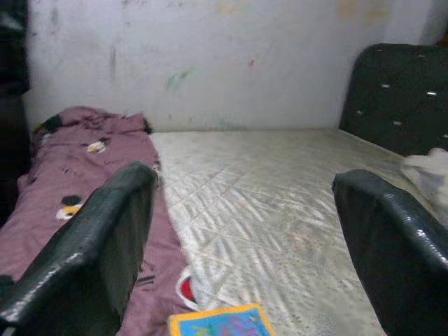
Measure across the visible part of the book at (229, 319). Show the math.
True size: about 14.9 cm
Edges: (169, 319), (267, 319)
Size in pixels = 267 - 169 = 98 px
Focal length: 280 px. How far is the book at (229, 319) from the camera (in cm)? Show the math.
Distance from the camera = focal length * true size / size in pixels = 280 * 14.9 / 98 = 42.6 cm
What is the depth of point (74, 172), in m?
0.92
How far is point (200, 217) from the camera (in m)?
0.69
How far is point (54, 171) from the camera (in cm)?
87.8
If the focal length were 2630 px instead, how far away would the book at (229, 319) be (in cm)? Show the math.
Distance from the camera = focal length * true size / size in pixels = 2630 * 14.9 / 98 = 399.9 cm
